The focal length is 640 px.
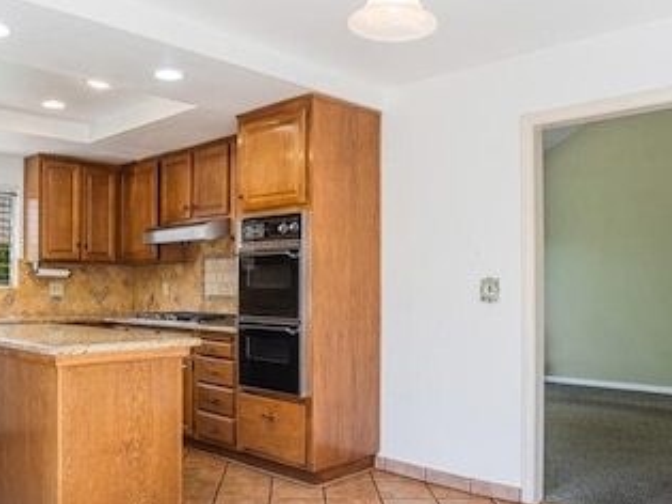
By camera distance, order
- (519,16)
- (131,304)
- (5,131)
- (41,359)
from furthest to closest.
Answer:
(131,304), (5,131), (519,16), (41,359)

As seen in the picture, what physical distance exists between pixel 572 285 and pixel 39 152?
6292 millimetres

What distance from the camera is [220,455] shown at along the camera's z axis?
4325 mm

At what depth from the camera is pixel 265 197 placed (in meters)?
4.02

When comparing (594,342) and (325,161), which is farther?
(594,342)

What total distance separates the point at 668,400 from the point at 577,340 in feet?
4.57

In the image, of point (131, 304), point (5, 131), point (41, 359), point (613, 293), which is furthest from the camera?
point (613, 293)

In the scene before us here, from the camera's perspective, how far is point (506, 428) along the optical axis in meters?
3.56

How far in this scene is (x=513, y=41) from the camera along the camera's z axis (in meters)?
3.42

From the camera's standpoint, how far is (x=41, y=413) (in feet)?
8.53

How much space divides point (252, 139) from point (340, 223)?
80 cm

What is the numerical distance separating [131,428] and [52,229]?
316cm

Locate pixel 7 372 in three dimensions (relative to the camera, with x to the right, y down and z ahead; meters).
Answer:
(-1.52, 0.56, 2.85)

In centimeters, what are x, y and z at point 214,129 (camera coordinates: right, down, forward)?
(-89, -88, 461)

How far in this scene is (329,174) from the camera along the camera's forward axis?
3.89m

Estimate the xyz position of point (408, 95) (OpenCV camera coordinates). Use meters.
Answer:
(0.44, -0.98, 4.11)

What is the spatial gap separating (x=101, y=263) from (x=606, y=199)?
585 cm

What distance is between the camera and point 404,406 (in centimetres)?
402

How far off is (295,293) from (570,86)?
186cm

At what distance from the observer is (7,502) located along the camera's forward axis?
9.40ft

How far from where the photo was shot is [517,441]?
11.5 ft

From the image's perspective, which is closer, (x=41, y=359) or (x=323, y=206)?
(x=41, y=359)
